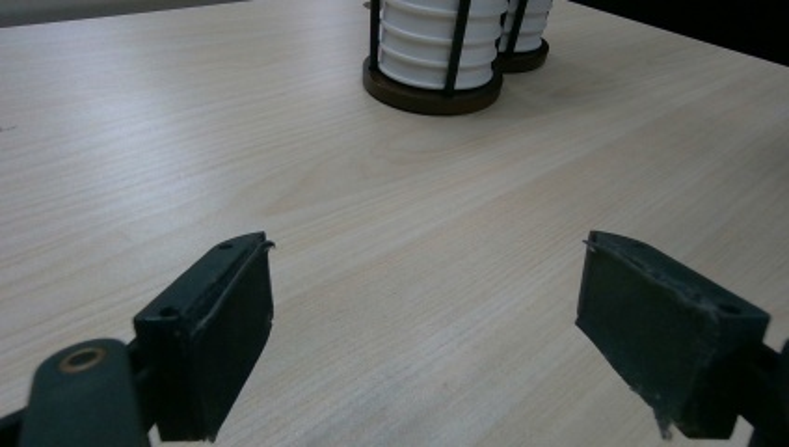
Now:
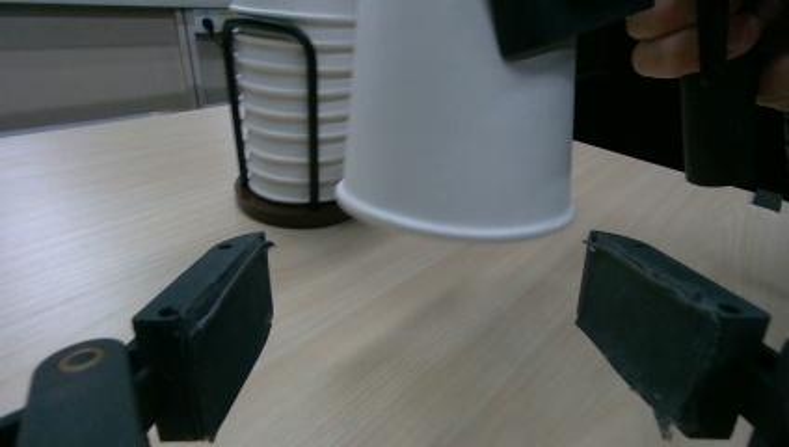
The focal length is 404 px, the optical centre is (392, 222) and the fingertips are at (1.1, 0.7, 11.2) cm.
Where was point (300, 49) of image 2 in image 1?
out of view
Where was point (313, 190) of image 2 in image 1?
[450, 76]
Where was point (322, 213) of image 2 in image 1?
[457, 101]
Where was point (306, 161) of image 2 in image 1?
[448, 42]
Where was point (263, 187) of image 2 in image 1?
[395, 69]
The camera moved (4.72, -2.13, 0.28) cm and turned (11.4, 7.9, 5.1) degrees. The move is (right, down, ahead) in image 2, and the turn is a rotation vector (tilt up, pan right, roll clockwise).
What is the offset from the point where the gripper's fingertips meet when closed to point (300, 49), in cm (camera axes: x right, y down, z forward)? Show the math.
Match in image 1: out of view, so can't triangulate
Depth by eye: about 23.1 cm
Right of the camera = (x - centre x) * depth / focal length = (300 - 392) * 23.1 / 404 = -5.3 cm
Down from the camera = (y - centre y) * depth / focal length = (49 - 222) * 23.1 / 404 = -9.9 cm
From the fingertips = (right, down, depth) - fingertips = (-5.3, -9.9, 23.1) - (1.1, 0.7, 11.2) = (-6.4, -10.6, 11.9) cm
Would closing now pinch that exact spot? no
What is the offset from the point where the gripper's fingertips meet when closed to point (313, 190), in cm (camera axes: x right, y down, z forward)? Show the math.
Match in image 1: (450, 76)
Lens distortion: small
Corrected for the turn = (450, 76) rotated by (-11.4, -7.9, -5.1) degrees = (383, 161)
Disparity in x = 383 - 313 = 70 px
Pixels from centre = 383 - 392 = -9 px
Depth = (focal length * move right - pixels from centre * move ahead) / disparity = (404 * 4.72 - (-9) * 0.28) / 70 = (1906.88 - (-2.52)) / 70 = 1909.4 / 70 = 27.3 cm
Right of the camera = (x - centre x) * depth / focal length = (313 - 392) * 27.3 / 404 = -5.3 cm
Down from the camera = (y - centre y) * depth / focal length = (190 - 222) * 27.3 / 404 = -2.2 cm
From the fingertips = (right, down, depth) - fingertips = (-5.3, -2.2, 27.3) - (1.1, 0.7, 11.2) = (-6.4, -2.9, 16.1) cm
Would closing now pinch that exact spot? no
